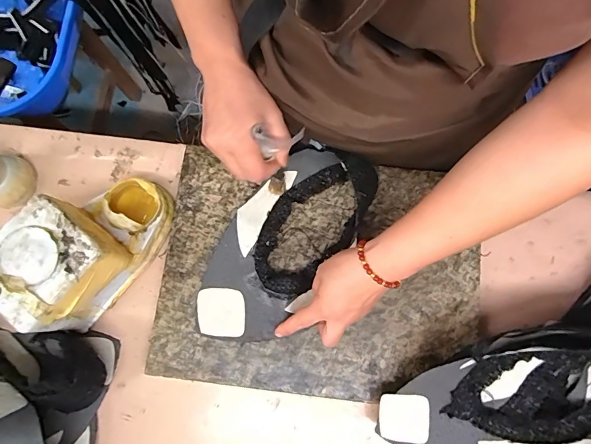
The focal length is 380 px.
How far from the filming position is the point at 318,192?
505 millimetres

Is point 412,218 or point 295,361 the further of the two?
point 295,361

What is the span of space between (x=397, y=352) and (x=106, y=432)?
36.9 centimetres

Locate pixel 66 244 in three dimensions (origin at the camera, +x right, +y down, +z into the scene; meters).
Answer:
(-0.238, 0.024, 0.396)

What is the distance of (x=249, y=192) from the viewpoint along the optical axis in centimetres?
51.2

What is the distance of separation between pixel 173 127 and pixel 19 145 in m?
0.828

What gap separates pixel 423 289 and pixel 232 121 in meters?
0.307

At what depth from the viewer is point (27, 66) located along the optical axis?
0.864 metres

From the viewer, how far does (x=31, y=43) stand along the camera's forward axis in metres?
0.875

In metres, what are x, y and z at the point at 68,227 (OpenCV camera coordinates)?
(-0.237, 0.006, 0.400)

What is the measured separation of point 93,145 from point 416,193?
0.454 metres

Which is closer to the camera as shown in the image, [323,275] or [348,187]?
[323,275]

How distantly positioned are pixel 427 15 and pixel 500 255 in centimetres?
39.9

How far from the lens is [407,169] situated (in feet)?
1.698

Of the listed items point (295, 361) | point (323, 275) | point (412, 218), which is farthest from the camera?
point (295, 361)

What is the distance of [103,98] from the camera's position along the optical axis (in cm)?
115.6

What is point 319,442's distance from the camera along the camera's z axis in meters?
0.459

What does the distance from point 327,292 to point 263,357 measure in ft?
0.426

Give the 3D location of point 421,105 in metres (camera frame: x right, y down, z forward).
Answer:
(0.111, -0.102, 0.343)

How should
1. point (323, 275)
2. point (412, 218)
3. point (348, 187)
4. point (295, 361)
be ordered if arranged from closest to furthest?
point (412, 218)
point (323, 275)
point (295, 361)
point (348, 187)

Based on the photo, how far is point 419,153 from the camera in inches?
18.31

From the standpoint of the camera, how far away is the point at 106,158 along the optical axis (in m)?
0.545
